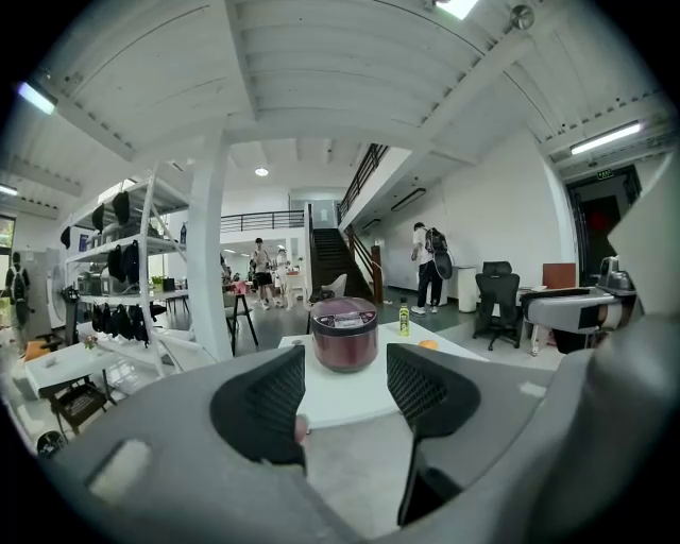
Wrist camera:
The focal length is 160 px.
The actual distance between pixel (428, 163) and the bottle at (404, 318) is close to 2.86 m.
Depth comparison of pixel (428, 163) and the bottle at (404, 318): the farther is pixel (428, 163).
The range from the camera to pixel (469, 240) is 2.36 m.
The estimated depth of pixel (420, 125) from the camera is 1.52 m.
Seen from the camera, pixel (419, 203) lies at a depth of 3.55 m.
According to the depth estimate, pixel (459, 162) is 2.13 m from the camera.
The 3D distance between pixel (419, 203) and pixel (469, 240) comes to 1.65 m.
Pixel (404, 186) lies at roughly 3.21 m from the camera.
